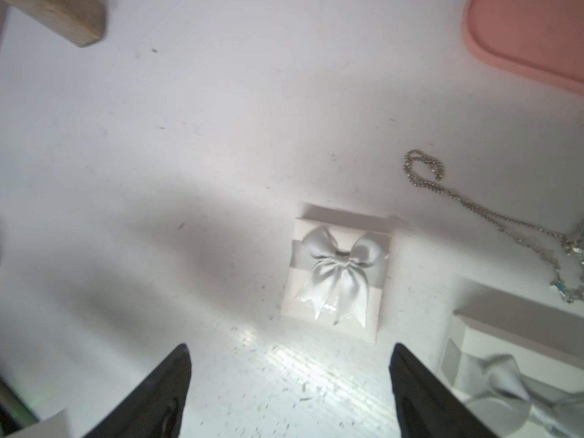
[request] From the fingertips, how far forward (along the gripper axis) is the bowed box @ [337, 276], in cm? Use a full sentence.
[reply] The remaining forward travel before the fingers are even with the bowed box @ [337, 276] is 8.1 centimeters.
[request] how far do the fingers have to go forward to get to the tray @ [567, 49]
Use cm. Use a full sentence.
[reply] The axial distance from the jaws to the tray @ [567, 49] is 12.8 centimeters.
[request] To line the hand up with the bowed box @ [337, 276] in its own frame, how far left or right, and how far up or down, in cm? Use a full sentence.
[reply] The in-plane displacement from the gripper axis to the bowed box @ [337, 276] amounts to 3.3 centimeters to the right and 3.0 centimeters down.
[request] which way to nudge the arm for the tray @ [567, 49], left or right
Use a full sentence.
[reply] With the gripper as reference, the tray @ [567, 49] sits to the right.
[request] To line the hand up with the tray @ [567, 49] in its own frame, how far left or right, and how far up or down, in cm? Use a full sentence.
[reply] The sideways and vertical offset from the gripper's axis to the tray @ [567, 49] is 18.0 centimeters to the right and 10.7 centimeters up.
